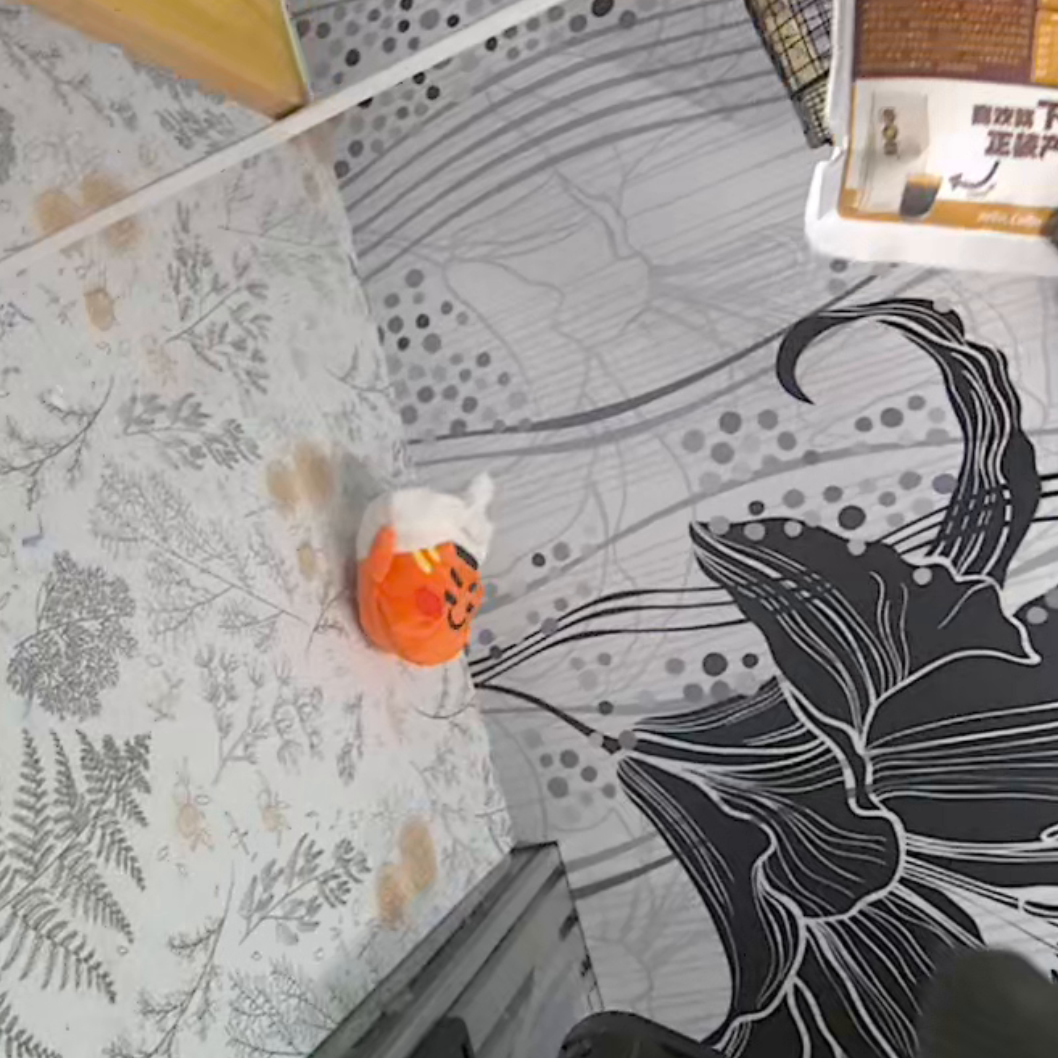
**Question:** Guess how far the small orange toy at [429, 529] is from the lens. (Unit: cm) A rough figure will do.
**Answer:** 60 cm

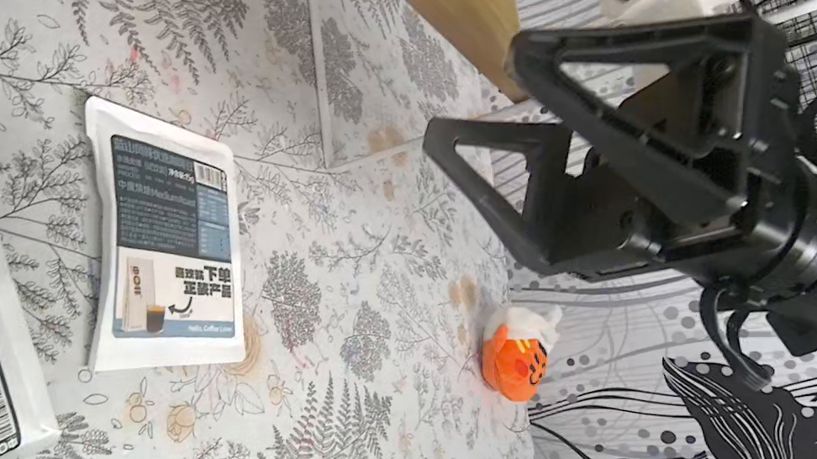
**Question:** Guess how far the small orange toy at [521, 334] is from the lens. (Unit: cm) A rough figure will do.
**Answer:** 60 cm

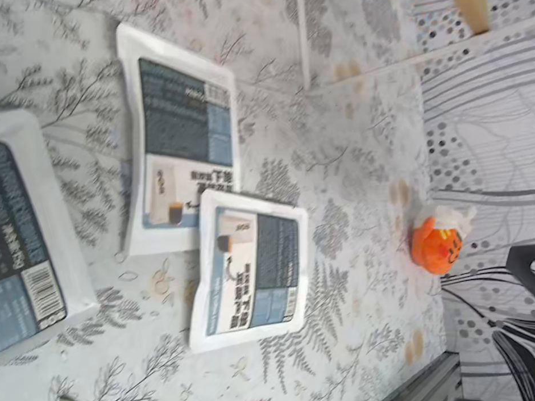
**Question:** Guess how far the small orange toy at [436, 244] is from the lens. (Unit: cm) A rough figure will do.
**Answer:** 53 cm

